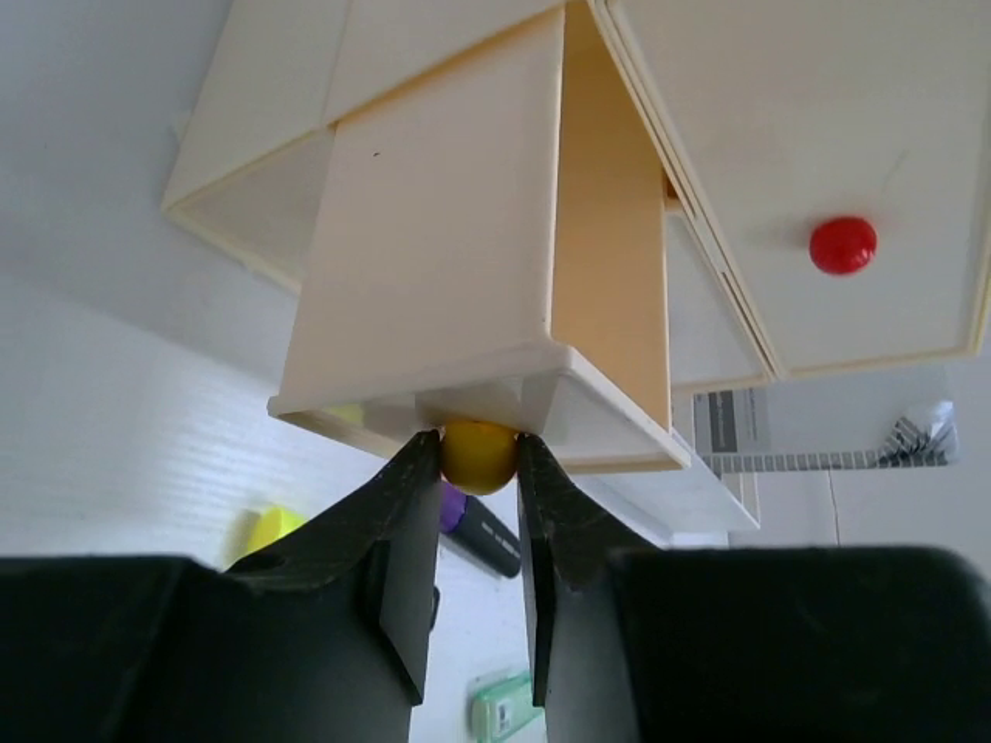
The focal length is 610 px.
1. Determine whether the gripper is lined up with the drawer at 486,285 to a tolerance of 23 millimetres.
No.
